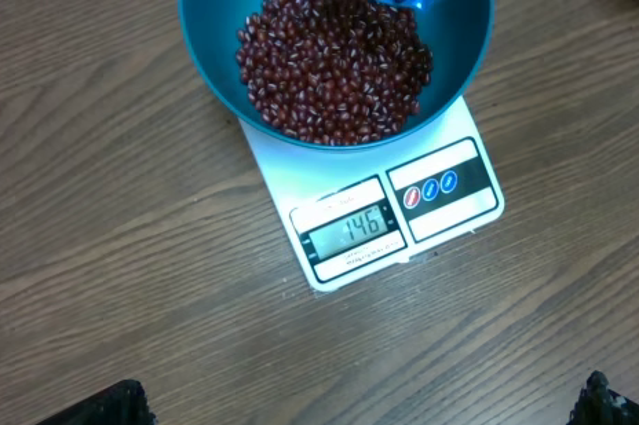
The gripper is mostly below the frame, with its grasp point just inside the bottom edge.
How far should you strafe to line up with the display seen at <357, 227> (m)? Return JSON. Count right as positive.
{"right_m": -0.008}

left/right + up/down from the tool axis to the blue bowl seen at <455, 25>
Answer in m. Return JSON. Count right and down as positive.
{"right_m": 0.054, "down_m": -0.076}

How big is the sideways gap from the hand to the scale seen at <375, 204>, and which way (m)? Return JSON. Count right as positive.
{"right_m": 0.005}

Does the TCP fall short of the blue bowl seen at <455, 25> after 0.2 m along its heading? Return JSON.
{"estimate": true}

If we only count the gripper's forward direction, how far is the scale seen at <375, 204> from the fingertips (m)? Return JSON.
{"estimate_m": 0.227}

